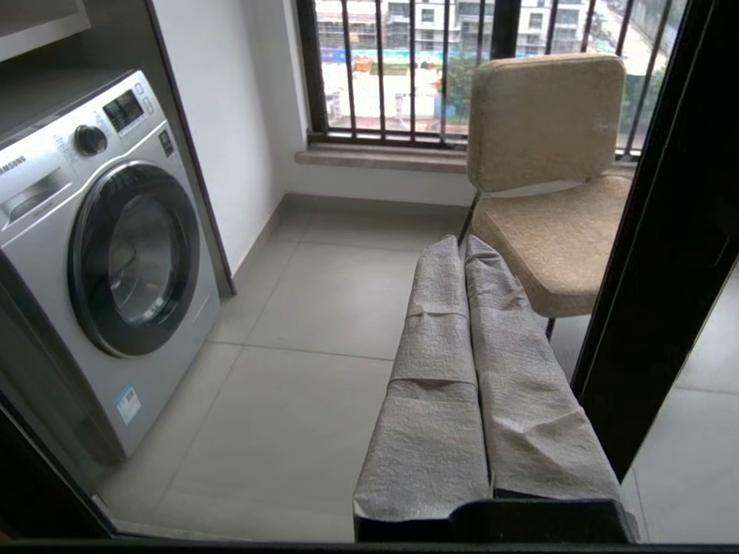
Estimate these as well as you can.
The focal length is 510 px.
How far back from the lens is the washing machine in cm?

~96.9 centimetres

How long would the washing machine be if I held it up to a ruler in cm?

~80.6 centimetres

